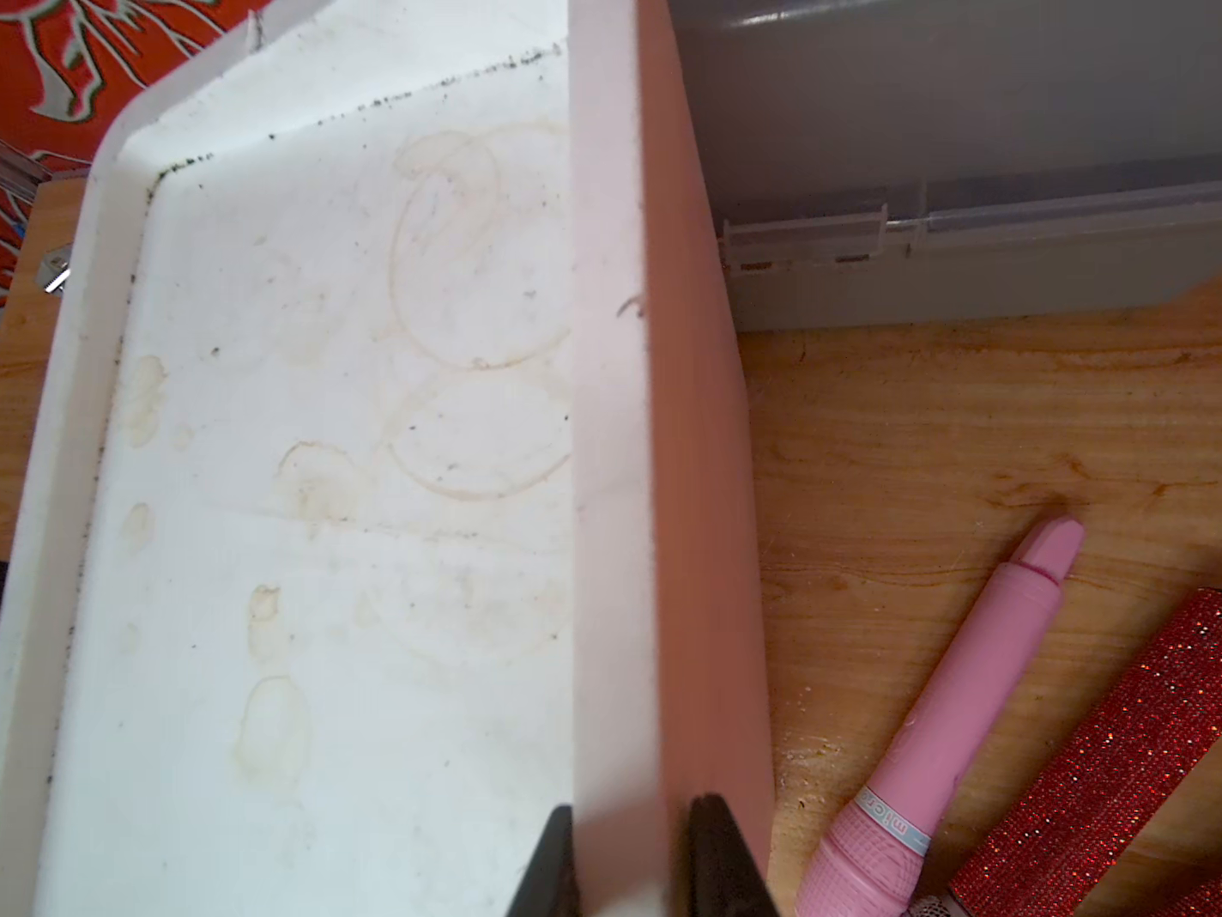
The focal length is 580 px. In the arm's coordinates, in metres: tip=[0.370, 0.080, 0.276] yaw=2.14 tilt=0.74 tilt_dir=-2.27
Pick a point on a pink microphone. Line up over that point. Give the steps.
Pink microphone: at (944, 757)
Where the gripper would land: (646, 832)
Offset right in the image ≈ 0.089 m
Offset up in the image ≈ -0.019 m (as if seen from straight overhead; perspective puts the point's pixel above the landing spot)
Image right, in the arm's axes = (cos(yaw), sin(yaw)) = (cos(2.14), sin(2.14)) = (-0.539, 0.842)
Image up, in the arm's axes = (-sin(yaw), cos(yaw)) = (-0.842, -0.539)
Move = offset right · image right + offset up · image up = 0.089 · (-0.539, 0.842) + (-0.019) · (-0.842, -0.539) = (-0.032, 0.085) m
Goal = tip + move = (0.370, 0.080) + (-0.032, 0.085) = (0.338, 0.165) m
Length of the move = √((-0.032)² + 0.085²) = 0.091 m
Lined up to begin with (within 0.02 m)? 0.091 ≥ 0.02, so no
